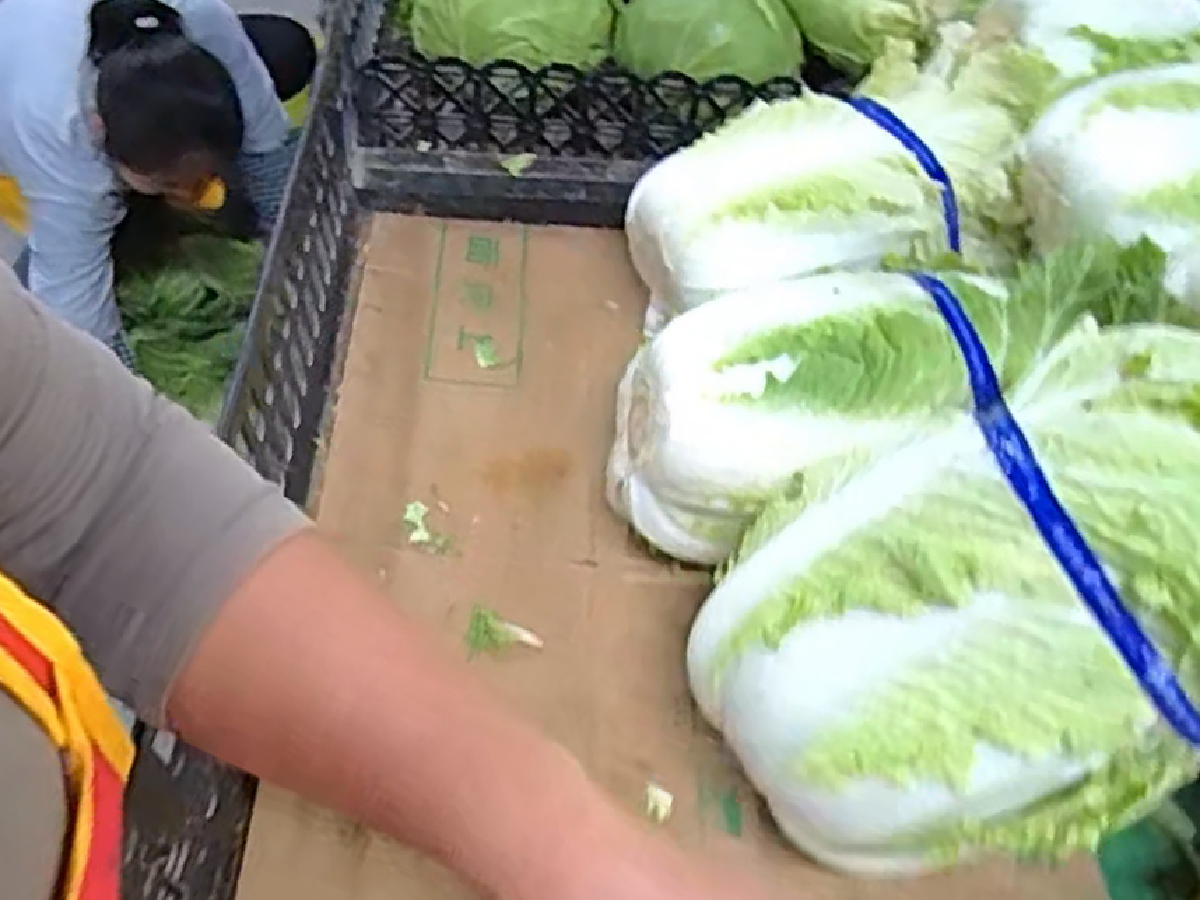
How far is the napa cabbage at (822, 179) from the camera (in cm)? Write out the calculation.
Endpoints: (623, 215), (1019, 140)
Actual size ≈ 27.5 cm
Size in the image = √((1019 − 623)² + (215 − 140)²) = 403 px
Focal length ≈ 1010 px
Distance from the camera = focal length × actual size ÷ size in the image = 1010 × 27.5 ÷ 403 = 68.9 cm
